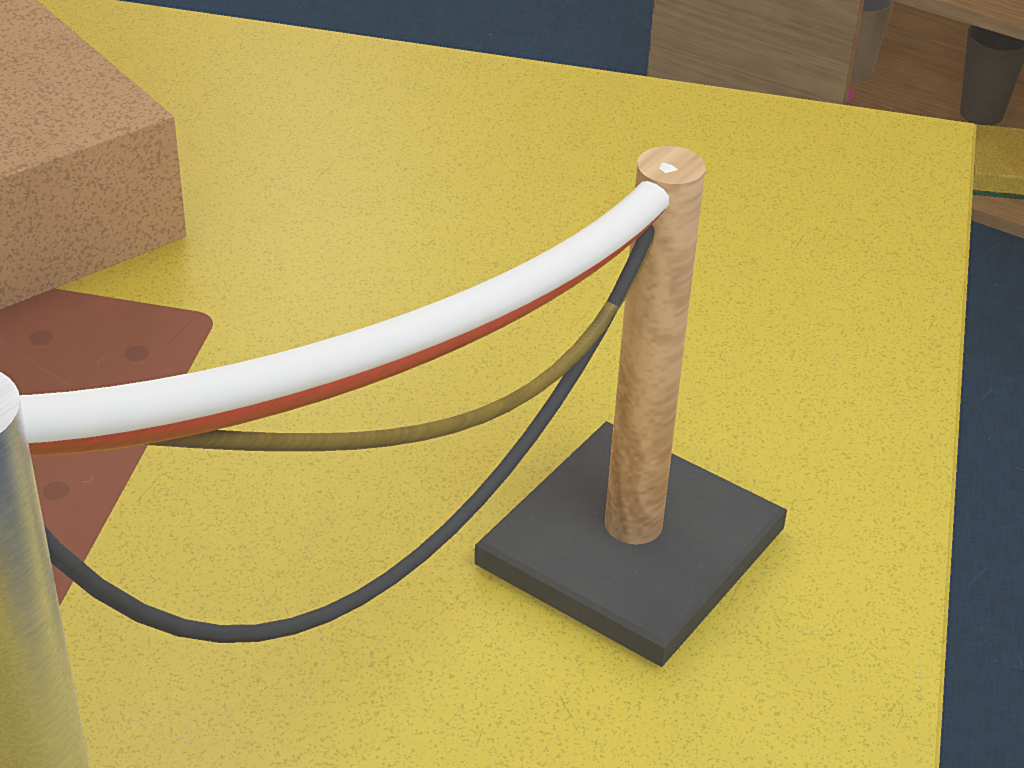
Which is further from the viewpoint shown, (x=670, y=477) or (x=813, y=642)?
(x=670, y=477)

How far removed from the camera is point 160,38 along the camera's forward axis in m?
1.060

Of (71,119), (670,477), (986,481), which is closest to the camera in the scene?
(670,477)

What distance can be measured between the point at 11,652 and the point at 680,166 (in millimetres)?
310

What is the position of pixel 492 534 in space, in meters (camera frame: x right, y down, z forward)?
(-0.008, 0.061, 0.737)

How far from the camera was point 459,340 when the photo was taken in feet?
1.778

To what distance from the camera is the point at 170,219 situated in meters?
0.897

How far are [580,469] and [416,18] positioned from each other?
182.8cm

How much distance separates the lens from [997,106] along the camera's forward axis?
229.0cm

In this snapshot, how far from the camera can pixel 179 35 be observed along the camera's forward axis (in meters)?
1.063

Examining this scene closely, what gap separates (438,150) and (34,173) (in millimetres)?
234

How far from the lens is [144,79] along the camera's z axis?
1024 millimetres

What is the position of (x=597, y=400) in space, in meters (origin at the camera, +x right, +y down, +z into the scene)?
(0.039, 0.007, 0.825)

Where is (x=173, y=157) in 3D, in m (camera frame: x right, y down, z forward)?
(-0.164, -0.109, 0.877)

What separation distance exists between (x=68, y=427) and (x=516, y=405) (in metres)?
0.219

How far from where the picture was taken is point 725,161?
3.212 ft

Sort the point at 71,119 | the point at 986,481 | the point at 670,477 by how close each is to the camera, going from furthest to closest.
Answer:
the point at 986,481, the point at 71,119, the point at 670,477

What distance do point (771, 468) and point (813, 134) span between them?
0.909 feet

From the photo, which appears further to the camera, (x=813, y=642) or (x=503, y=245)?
(x=503, y=245)

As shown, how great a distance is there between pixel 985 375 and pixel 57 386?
52.76 inches

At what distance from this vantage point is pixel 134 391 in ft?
1.402

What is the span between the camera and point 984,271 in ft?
6.883

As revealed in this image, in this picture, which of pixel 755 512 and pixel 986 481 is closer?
pixel 755 512
